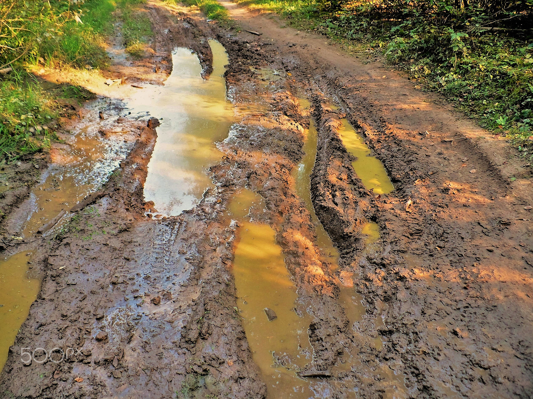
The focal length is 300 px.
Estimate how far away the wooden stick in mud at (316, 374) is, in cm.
299.6
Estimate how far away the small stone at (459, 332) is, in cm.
313.9
